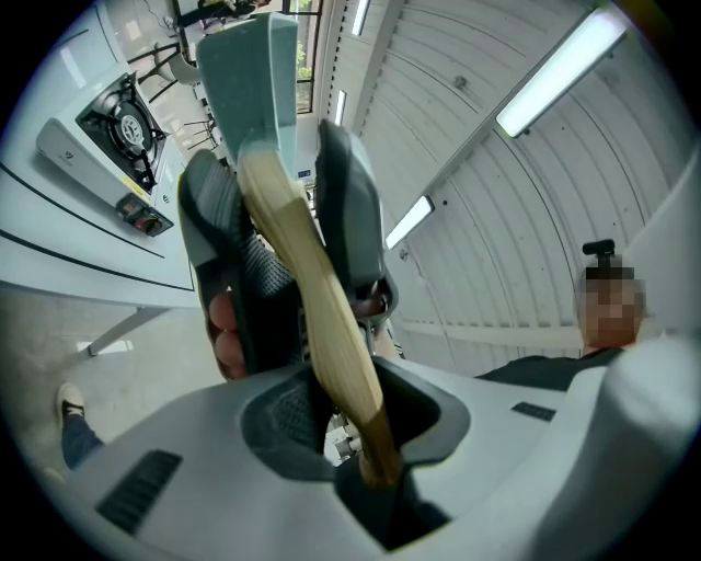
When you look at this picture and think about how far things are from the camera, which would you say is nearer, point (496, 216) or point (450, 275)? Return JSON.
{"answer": "point (496, 216)"}
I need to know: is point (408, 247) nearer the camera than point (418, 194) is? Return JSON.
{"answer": false}
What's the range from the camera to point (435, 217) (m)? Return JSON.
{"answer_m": 1.92}
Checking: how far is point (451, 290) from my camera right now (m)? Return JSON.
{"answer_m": 2.08}
